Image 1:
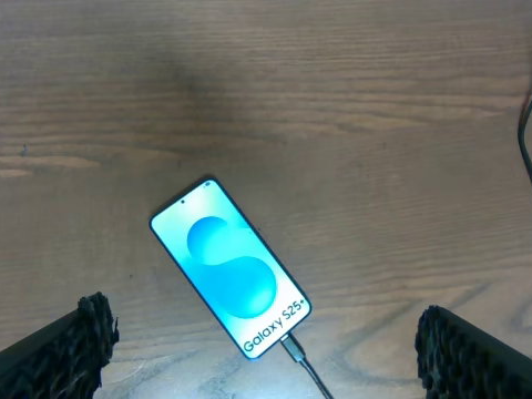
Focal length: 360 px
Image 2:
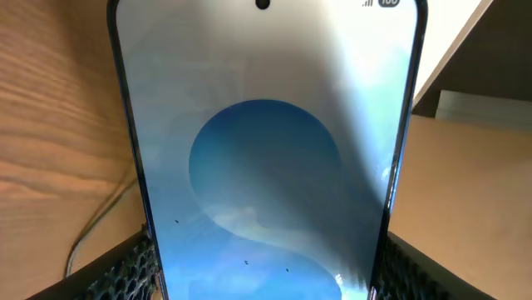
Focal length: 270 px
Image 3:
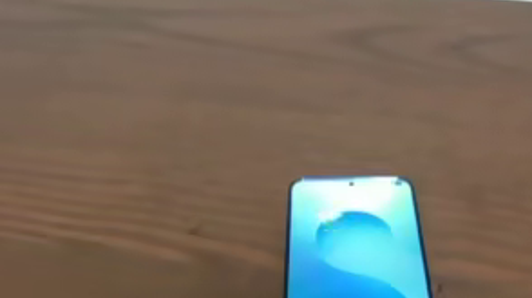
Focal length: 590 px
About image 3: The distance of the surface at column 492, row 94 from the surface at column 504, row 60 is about 5.1 cm.
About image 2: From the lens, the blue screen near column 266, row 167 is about 7.5 cm away.
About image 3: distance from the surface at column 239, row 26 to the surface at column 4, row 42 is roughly 18.6 cm
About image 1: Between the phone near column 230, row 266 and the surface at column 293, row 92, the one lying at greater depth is the surface at column 293, row 92.
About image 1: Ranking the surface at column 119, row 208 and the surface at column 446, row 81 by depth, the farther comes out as the surface at column 446, row 81.
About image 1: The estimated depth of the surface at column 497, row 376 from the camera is 6.6 cm.
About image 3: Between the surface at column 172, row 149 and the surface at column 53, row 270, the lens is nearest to the surface at column 53, row 270.
